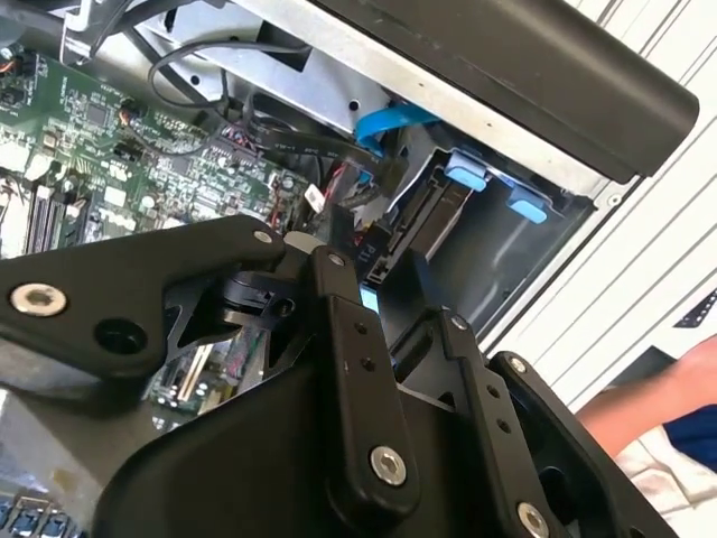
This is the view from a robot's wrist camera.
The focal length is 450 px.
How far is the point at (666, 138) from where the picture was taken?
around 15.5cm
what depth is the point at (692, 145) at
around 33.2cm
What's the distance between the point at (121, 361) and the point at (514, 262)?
around 18.9cm
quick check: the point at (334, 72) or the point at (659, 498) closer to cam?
the point at (334, 72)
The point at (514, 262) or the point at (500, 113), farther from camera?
the point at (514, 262)
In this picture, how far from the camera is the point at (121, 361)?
around 6.4cm
